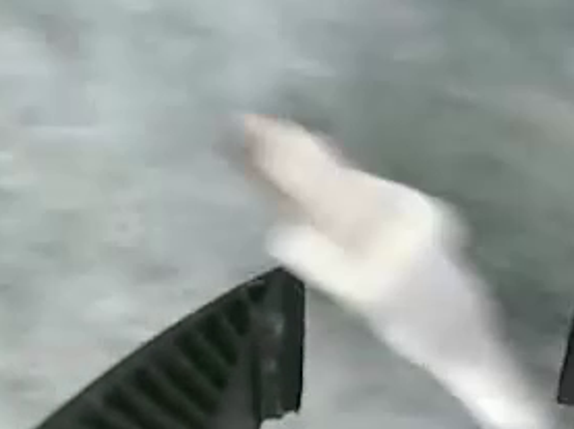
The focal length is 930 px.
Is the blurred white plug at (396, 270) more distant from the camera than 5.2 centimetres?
Yes

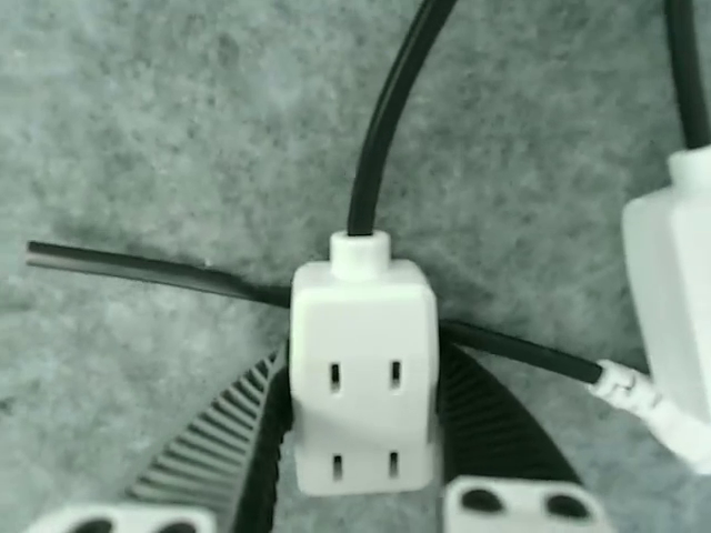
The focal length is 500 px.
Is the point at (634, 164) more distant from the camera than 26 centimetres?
No

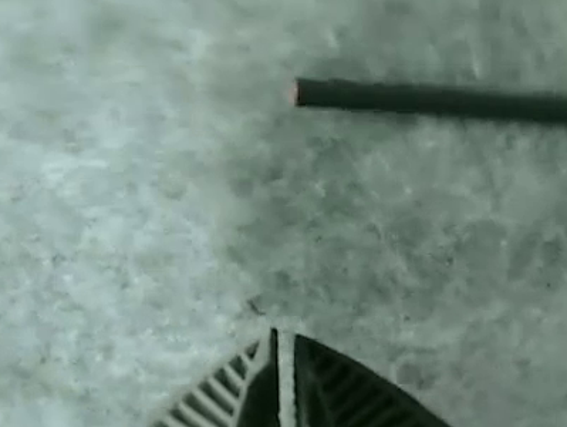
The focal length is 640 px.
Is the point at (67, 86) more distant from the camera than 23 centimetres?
No

